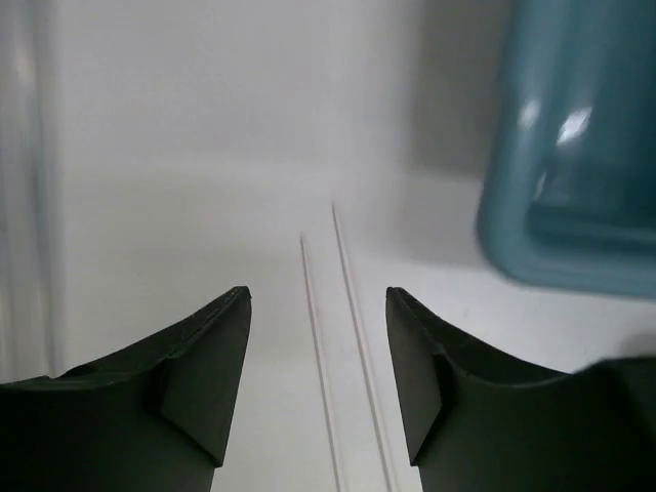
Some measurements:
[INFO] the thin white stick at (324,381) left-right offset: 0.1 cm to the right
[INFO] the thin white stick at (324,381) depth (from camera): 29.1 cm
